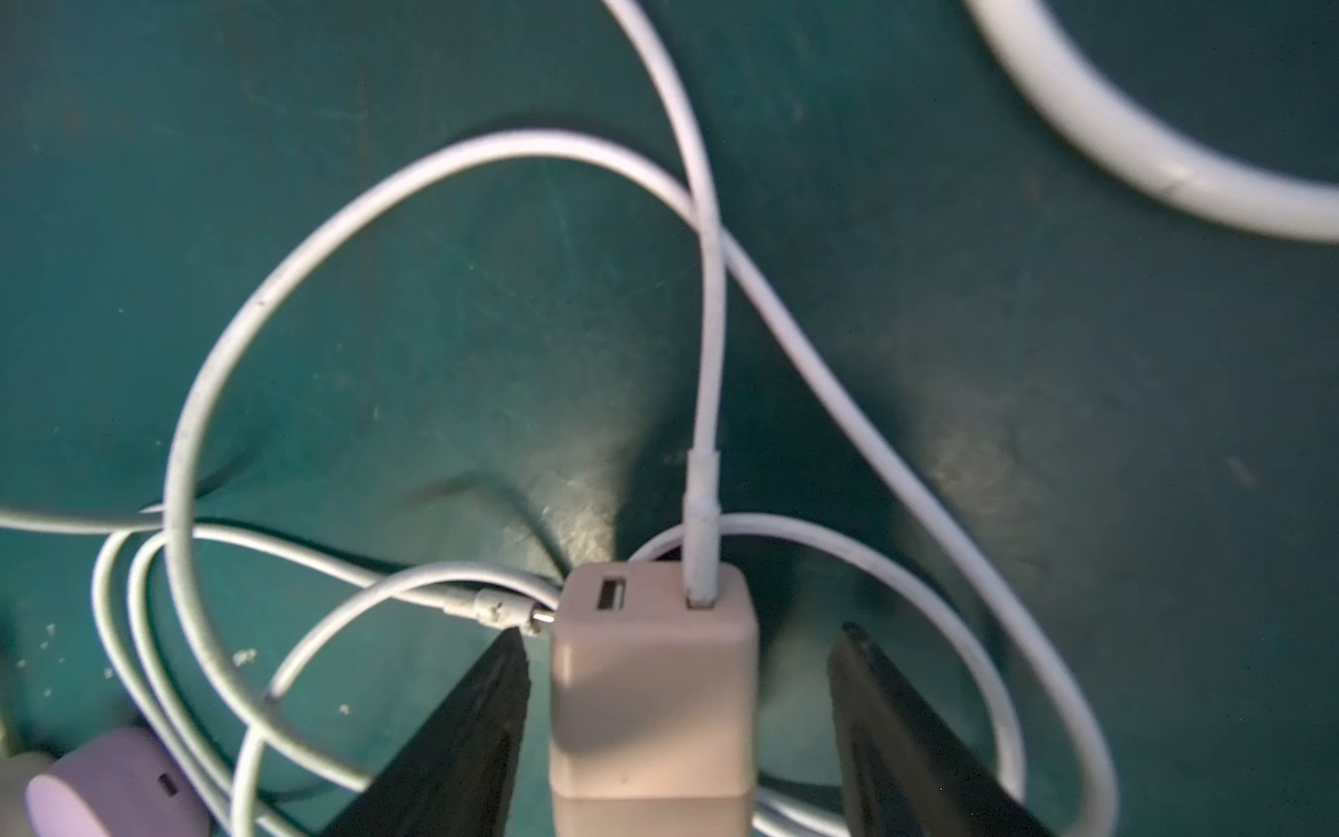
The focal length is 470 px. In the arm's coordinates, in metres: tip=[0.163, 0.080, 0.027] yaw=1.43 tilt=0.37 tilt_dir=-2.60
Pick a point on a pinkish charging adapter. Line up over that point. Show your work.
Pinkish charging adapter: pixel (653, 688)
Going straight down, the gripper lands at: (695, 663)
Gap right in the image ≈ -0.006 m
Gap up in the image ≈ 0.003 m
Image right, in the arm's axes = (cos(yaw), sin(yaw)) = (cos(1.43), sin(1.43)) = (0.140, 0.990)
Image up, in the arm's axes = (-sin(yaw), cos(yaw)) = (-0.990, 0.140)
Move = gap right * image right + gap up * image up = -0.006 * (0.140, 0.990) + 0.003 * (-0.990, 0.140) = (-0.004, -0.006) m
Goal = tip + move = (0.163, 0.080) + (-0.004, -0.006) = (0.159, 0.074) m
Length of the move = sqrt((-0.004)^2 + (-0.006)^2) = 0.007 m
Lined up to begin with (within 0.02 m)? 0.007 < 0.02, so yes
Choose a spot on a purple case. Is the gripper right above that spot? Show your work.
Purple case: pixel (109, 789)
Going straight down, the gripper lands at: (695, 663)
Gap right in the image ≈ -0.214 m
Gap up in the image ≈ -0.095 m
Image right, in the arm's axes = (cos(yaw), sin(yaw)) = (cos(1.43), sin(1.43)) = (0.140, 0.990)
Image up, in the arm's axes = (-sin(yaw), cos(yaw)) = (-0.990, 0.140)
Move = gap right * image right + gap up * image up = -0.214 * (0.140, 0.990) + (-0.095) * (-0.990, 0.140) = (0.064, -0.225) m
Goal = tip + move = (0.163, 0.080) + (0.064, -0.225) = (0.227, -0.145) m
Length of the move = sqrt(0.064^2 + (-0.225)^2) = 0.234 m
Lined up (within 0.02 m)? 0.234 >= 0.02, so no
